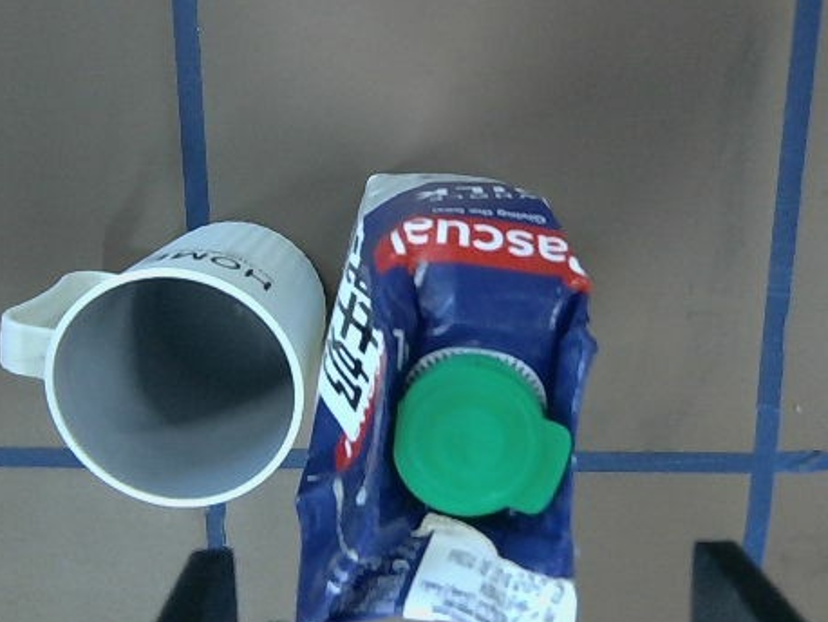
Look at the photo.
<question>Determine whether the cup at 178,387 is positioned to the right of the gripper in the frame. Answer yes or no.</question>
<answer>No.</answer>
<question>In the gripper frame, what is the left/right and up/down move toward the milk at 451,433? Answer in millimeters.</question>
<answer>It's 2mm to the left and 26mm up.</answer>
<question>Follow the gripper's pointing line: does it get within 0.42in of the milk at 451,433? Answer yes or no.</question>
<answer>No.</answer>
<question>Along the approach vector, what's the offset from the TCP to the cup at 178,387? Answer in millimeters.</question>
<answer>187mm ahead.</answer>
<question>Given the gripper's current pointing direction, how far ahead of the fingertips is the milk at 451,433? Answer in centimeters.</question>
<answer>Around 0.8cm to go.</answer>
